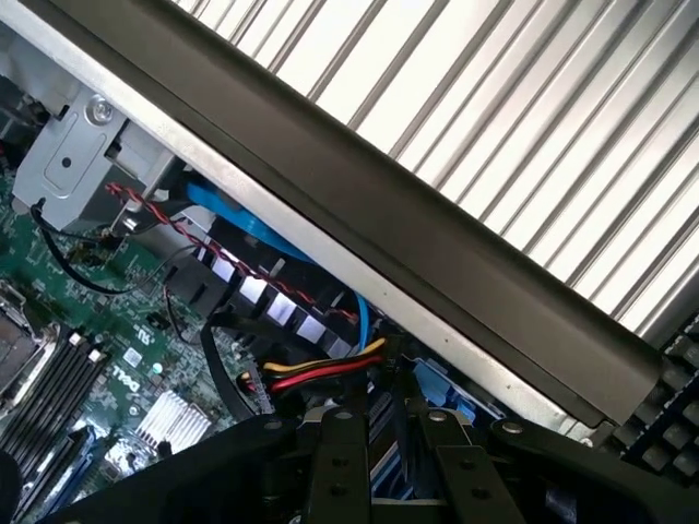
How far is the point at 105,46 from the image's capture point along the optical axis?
6.79 inches

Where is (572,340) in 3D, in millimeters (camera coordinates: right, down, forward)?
(80, 26, 153)

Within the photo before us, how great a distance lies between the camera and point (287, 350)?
24.2cm

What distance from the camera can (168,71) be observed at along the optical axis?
16.8 centimetres

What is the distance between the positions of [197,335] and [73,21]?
0.222m

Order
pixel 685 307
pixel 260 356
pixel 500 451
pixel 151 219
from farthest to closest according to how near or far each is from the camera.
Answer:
pixel 685 307 > pixel 260 356 > pixel 151 219 > pixel 500 451

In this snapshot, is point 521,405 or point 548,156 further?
point 548,156

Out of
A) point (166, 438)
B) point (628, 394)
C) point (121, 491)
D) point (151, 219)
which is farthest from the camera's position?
point (166, 438)

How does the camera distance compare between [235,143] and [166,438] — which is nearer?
[235,143]

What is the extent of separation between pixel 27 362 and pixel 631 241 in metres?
0.473

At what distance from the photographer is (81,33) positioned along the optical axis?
174mm

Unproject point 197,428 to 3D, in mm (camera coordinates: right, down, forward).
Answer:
(-117, 124, 328)

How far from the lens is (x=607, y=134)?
0.317 metres

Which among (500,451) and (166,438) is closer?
(500,451)

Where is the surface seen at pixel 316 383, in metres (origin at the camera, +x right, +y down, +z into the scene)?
(-0.011, 0.040, 0.147)

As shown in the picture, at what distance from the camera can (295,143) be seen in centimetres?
16.2

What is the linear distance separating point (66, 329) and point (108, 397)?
0.065m

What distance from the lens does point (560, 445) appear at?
0.088 meters

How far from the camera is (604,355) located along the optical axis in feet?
0.498

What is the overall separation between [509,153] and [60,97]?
0.992 feet

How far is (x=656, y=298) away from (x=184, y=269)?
33.0 centimetres

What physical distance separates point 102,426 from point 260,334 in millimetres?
207

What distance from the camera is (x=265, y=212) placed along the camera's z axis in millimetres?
165
